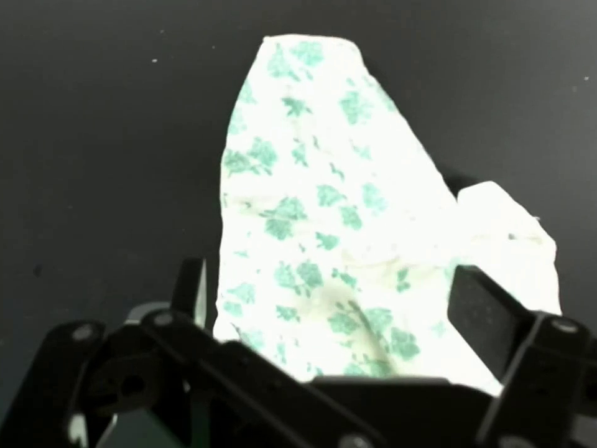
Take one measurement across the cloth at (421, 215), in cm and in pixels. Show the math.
Physical span ~ 13.8 cm
Opposite edges: (221, 202), (539, 223)
Apparent span = sqrt((539 - 221)**2 + (223 - 202)**2) = 319 px
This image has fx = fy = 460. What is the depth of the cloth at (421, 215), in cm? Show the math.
Depth = focal length * physical span / apparent span = 460 * 13.8 / 319 = 19.9 cm
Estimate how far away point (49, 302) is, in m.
0.289
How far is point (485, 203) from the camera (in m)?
0.193
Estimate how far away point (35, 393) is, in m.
0.088
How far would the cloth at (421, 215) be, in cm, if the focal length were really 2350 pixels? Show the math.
Depth = focal length * physical span / apparent span = 2350 * 13.8 / 319 = 101.7 cm
